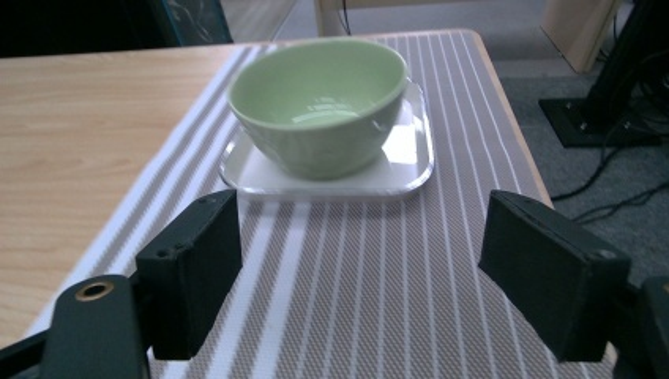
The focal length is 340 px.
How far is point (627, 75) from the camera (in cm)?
110.1
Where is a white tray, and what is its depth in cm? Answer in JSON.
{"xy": [398, 172], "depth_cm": 25.3}
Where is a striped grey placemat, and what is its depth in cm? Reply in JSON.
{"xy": [363, 300], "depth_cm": 18.6}
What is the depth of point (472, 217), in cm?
21.8
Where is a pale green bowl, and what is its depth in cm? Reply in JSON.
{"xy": [314, 98], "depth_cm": 28.8}
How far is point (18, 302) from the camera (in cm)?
21.4
